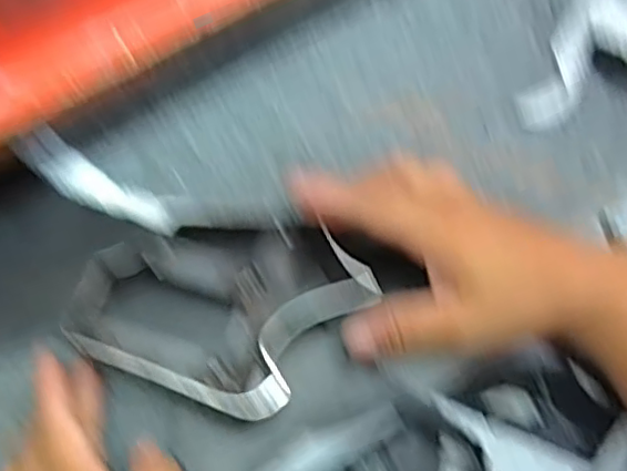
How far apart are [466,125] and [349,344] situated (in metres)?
0.17

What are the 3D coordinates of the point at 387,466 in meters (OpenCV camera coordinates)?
(0.039, 0.130, 0.372)

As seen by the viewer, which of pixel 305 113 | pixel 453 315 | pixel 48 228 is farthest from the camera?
pixel 305 113

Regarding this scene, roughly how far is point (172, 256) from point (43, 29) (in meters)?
0.13

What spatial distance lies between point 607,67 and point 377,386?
257mm

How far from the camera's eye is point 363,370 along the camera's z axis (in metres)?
0.37

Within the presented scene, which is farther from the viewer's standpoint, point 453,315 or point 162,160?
point 162,160

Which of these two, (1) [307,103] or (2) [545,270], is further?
(1) [307,103]

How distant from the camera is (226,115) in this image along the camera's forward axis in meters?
0.43

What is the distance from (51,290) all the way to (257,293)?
0.404ft

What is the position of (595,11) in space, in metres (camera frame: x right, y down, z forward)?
(0.173, -0.138, 0.473)

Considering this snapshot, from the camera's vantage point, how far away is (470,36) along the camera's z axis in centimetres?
47.6

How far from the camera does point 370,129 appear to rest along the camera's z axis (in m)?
0.44

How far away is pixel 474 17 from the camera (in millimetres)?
484

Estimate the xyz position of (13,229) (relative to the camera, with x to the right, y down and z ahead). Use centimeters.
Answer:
(-17.9, -0.3, 37.9)

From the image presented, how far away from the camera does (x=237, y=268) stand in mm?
363

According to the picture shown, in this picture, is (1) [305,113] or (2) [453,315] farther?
(1) [305,113]

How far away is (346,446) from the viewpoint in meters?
0.35

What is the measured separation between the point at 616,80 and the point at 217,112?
0.823 ft

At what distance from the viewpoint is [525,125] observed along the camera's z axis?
452 mm

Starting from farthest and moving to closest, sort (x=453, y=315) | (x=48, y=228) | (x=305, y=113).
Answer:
(x=305, y=113)
(x=48, y=228)
(x=453, y=315)

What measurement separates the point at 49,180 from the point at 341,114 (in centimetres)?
18.6

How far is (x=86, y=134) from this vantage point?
1.338 feet
